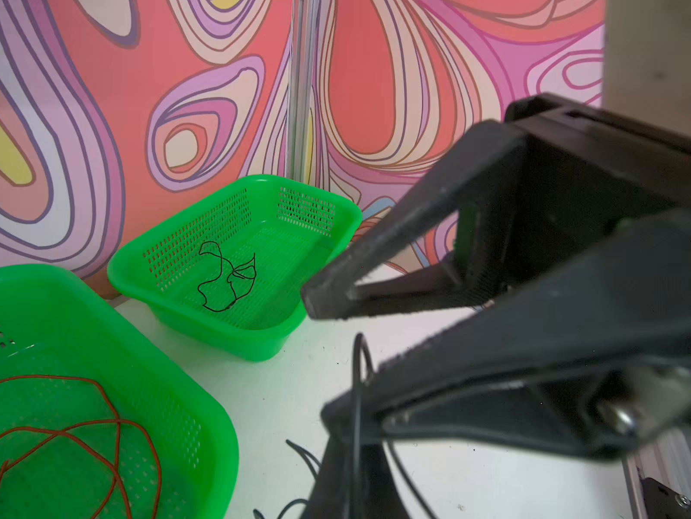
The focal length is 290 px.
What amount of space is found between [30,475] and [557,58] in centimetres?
75.6

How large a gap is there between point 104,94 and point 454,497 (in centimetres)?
61.7

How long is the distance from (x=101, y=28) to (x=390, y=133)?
438mm

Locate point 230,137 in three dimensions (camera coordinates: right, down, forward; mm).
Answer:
(-216, -216, 549)

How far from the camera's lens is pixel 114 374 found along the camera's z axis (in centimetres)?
33.3

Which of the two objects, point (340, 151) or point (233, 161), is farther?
point (340, 151)

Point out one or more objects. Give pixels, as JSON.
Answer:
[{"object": "silver screw", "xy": [618, 420]}]

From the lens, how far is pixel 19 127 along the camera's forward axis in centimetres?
32.2

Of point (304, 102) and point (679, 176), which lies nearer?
point (679, 176)

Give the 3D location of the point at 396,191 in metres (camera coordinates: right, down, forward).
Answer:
(0.109, -0.135, 0.615)

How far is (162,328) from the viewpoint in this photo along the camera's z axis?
426mm

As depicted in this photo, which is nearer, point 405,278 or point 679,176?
point 679,176

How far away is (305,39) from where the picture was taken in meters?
0.56

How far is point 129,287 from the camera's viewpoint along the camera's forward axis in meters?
0.35

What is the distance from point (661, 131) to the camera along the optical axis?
7.6cm

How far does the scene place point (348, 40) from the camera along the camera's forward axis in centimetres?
53.7

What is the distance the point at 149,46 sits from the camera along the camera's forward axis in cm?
38.8

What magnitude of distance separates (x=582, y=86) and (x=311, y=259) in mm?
500
